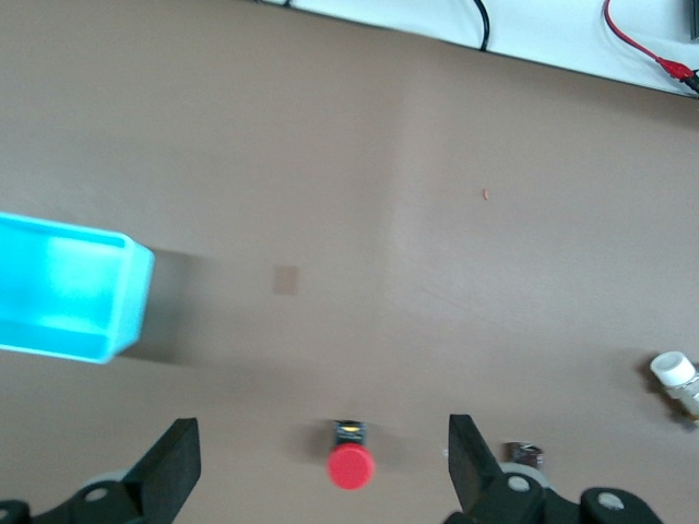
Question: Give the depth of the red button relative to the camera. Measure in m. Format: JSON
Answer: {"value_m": 0.360}

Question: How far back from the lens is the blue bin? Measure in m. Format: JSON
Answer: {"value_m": 0.413}

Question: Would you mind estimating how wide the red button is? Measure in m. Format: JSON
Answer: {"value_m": 0.039}

